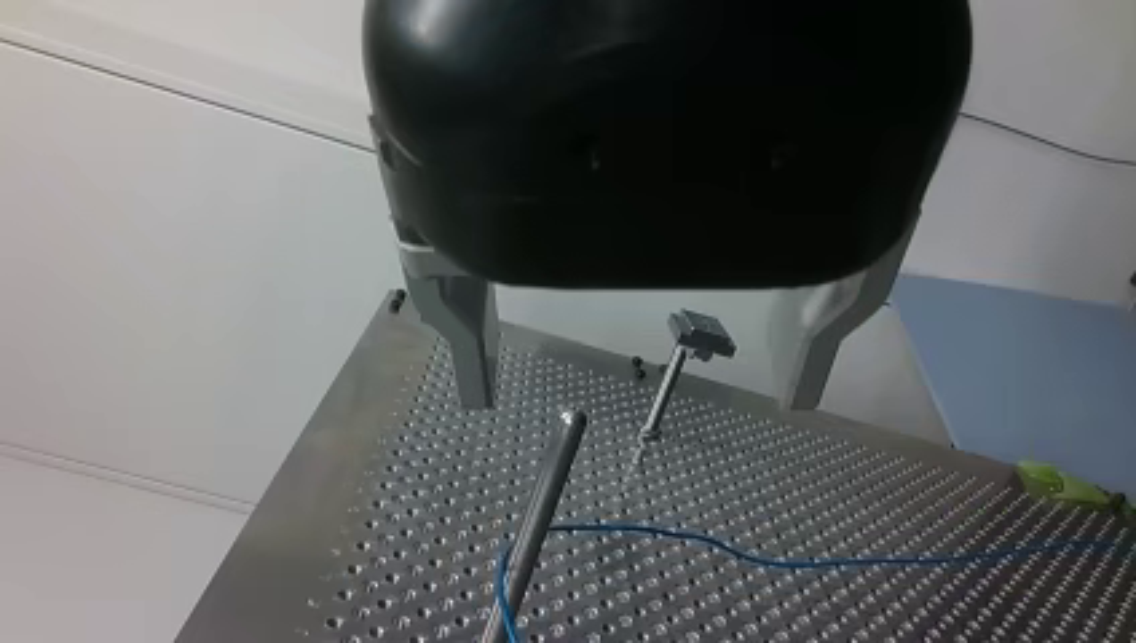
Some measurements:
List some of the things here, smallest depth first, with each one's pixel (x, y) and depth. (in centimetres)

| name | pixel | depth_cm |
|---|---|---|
| metal rod | [558, 459] | 31.6 |
| metal post with clamp | [700, 336] | 59.8 |
| metal rod | [660, 403] | 67.1 |
| green clamp | [1046, 480] | 86.0 |

